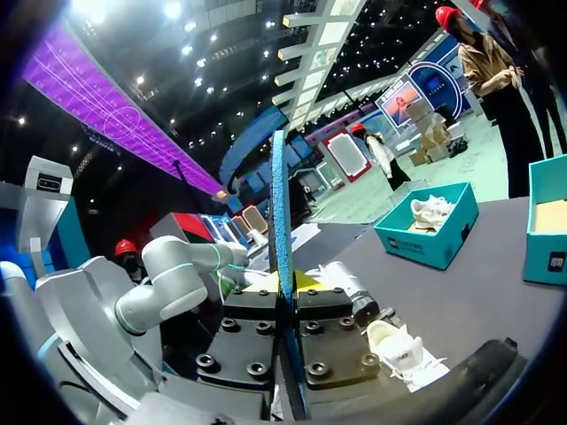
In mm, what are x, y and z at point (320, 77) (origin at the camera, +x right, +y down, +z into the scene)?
(1445, -5577, 6876)

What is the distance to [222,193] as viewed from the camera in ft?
25.257

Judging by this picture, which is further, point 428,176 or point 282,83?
point 282,83

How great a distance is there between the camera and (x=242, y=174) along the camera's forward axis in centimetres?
790.9

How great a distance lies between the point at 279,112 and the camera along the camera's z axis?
717.8cm

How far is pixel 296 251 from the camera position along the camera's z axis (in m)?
4.971

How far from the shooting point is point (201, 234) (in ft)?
18.929

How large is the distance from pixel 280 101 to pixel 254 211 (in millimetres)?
4833

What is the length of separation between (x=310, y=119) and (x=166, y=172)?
6950mm

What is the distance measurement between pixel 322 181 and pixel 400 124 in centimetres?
425.2

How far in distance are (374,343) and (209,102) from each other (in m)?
7.400

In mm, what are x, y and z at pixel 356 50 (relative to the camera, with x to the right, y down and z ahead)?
(3064, -6819, 5833)

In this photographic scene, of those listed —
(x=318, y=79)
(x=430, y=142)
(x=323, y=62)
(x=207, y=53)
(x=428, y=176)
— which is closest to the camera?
(x=428, y=176)

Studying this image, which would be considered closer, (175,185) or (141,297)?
(141,297)

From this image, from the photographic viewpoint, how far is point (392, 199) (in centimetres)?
202.4

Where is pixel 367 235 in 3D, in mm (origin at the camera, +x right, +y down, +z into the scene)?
(496, 197, 1085)

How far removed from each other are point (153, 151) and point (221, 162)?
3.199m

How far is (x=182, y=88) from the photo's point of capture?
453.0cm

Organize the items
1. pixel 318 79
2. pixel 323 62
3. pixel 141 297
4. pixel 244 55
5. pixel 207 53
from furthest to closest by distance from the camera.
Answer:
pixel 318 79 > pixel 323 62 > pixel 244 55 > pixel 207 53 > pixel 141 297

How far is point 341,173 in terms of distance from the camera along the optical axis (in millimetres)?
7666

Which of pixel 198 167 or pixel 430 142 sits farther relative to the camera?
pixel 198 167

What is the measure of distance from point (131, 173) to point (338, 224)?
777.9 cm

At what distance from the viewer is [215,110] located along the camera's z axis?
20.378ft
